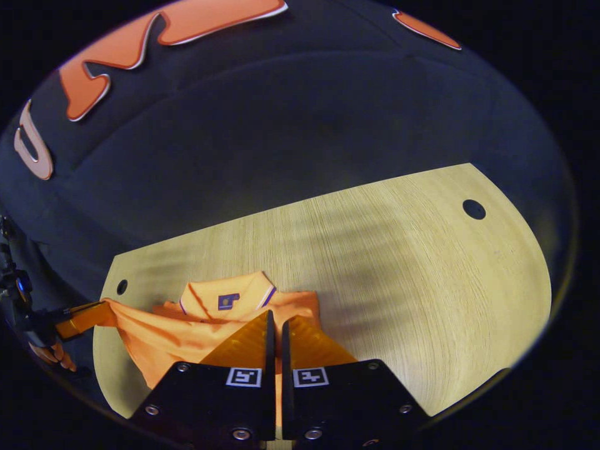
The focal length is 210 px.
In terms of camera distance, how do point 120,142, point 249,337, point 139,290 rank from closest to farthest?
point 249,337 → point 120,142 → point 139,290

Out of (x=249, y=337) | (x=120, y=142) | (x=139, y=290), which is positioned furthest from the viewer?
(x=139, y=290)

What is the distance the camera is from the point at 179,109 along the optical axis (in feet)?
0.64

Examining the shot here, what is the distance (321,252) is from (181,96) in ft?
1.11

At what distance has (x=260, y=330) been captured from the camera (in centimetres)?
11.0

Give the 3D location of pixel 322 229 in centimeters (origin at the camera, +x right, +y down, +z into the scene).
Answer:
(4.0, 0.9, 34.9)

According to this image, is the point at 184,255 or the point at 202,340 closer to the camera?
the point at 202,340

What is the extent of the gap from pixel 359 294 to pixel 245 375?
8.71 inches

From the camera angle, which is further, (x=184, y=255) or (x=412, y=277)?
(x=184, y=255)

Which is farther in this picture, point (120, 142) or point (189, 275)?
point (189, 275)

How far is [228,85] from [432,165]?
1.366 feet

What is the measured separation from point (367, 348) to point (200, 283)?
0.29m

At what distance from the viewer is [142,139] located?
21.5 centimetres

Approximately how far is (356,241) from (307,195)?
0.479ft

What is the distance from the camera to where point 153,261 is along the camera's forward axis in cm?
39.5

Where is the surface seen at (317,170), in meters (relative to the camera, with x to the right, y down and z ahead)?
(0.032, -0.108, 0.342)

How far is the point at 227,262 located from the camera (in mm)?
348

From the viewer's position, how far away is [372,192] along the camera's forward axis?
377 mm

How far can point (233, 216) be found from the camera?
41.5 cm

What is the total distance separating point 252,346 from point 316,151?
306 millimetres

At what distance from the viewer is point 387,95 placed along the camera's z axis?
219 millimetres

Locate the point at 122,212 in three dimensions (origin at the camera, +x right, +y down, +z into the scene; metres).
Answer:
(-0.419, -0.038, 0.337)

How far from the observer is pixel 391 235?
0.30 m
